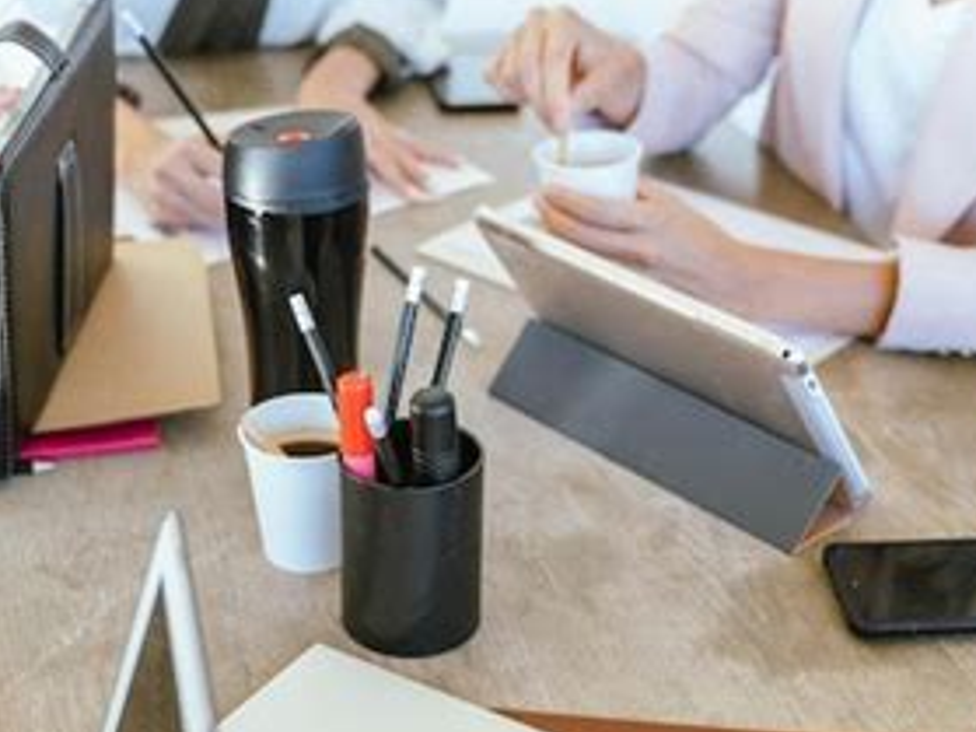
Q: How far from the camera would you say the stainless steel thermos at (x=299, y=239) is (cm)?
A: 104.7 cm
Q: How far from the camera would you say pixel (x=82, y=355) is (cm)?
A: 114.5 cm
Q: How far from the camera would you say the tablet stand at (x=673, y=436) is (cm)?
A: 107.6 cm
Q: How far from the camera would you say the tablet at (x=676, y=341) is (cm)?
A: 102.8 cm
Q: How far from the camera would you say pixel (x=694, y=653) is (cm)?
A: 97.7 cm
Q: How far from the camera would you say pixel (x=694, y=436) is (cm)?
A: 106.8 cm
